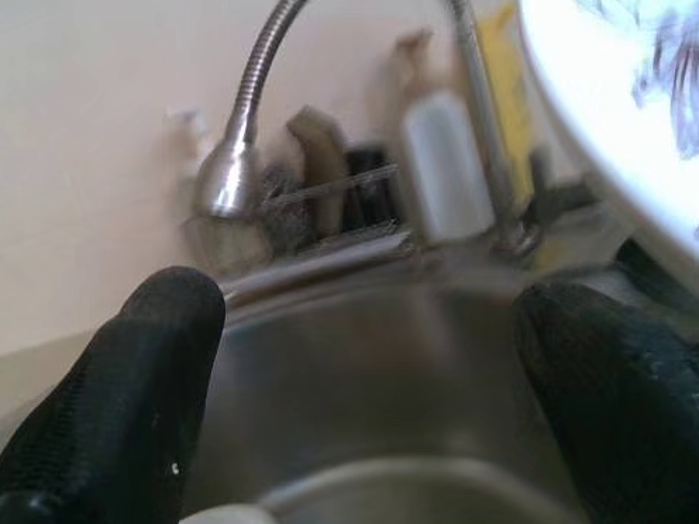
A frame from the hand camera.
[request] How far back from the lens is point (512, 255) in inches? Answer in a sentence.
[reply] The camera is 18.6 inches from point (512, 255).
[request] between the curved faucet located at (262, 52) and point (500, 189) which is further from camera
Tell me briefly.
[reply] Point (500, 189), by depth.
[request] How far off is the curved faucet located at (262, 52) from point (541, 368) in inches? Tell me briefly.
[reply] About 11.8 inches apart.
